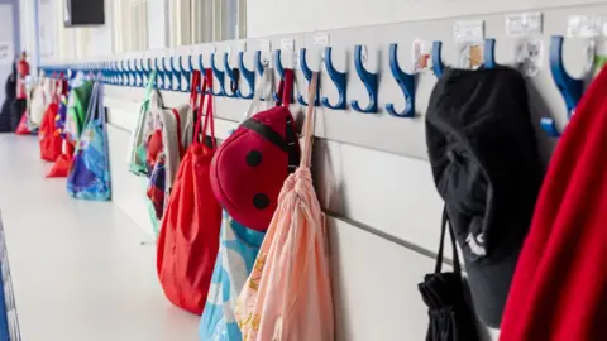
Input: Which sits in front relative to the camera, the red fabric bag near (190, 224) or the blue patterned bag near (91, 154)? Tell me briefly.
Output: The red fabric bag, I think.
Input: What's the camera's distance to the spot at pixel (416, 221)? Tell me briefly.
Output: Approximately 6.8 ft.
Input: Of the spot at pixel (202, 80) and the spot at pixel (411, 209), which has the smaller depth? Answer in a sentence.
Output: That would be the spot at pixel (411, 209).
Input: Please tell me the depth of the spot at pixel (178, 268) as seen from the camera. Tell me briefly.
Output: 9.3 ft, roughly.
